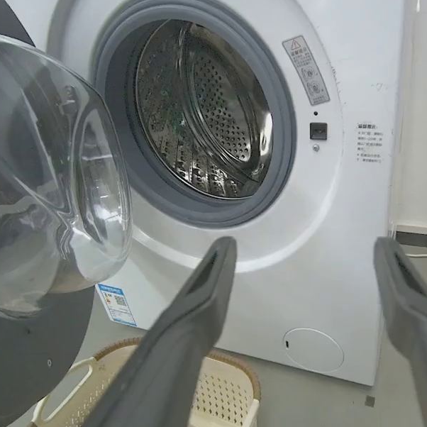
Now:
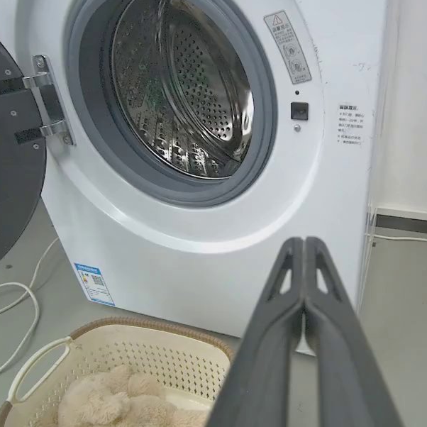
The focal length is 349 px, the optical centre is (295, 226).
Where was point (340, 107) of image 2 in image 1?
[358, 126]
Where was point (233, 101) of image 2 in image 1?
[251, 123]
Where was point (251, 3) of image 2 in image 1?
[269, 29]
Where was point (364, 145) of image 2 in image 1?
[384, 162]
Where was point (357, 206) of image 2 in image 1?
[378, 223]
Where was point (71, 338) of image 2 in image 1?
[95, 359]
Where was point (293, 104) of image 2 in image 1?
[312, 125]
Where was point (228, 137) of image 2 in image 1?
[246, 158]
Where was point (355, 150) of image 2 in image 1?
[374, 167]
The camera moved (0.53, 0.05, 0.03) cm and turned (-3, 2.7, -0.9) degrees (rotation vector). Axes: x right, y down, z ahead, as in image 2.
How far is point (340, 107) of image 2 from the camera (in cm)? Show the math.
Match in image 1: (358, 126)
Lens distortion: small
Corrected for the turn = (358, 126) rotated by (3, -2.7, 0.9) degrees = (344, 108)
Parallax in x = 344 - 340 = 4 px, too small to triangulate
Estimated depth ~ 40.5 cm
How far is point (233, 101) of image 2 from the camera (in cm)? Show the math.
Match in image 1: (251, 123)
Lens distortion: small
Corrected for the turn = (251, 123) rotated by (3, -2.7, 0.9) degrees = (235, 101)
Parallax in x = 235 - 233 = 2 px, too small to triangulate
Estimated depth ~ 84.5 cm
